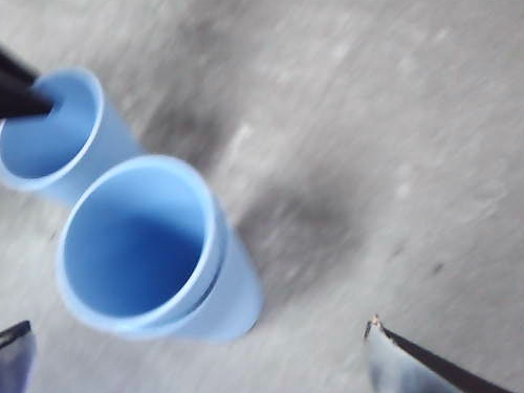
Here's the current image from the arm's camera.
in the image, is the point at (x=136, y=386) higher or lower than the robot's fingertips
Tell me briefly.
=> In the image, the point at (x=136, y=386) appears lower than the robot's fingertips.
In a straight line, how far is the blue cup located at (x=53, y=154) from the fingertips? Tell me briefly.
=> The blue cup located at (x=53, y=154) is 26.0 cm away.
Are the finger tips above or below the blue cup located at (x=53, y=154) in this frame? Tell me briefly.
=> In the frame, the finger tips are below the blue cup located at (x=53, y=154).
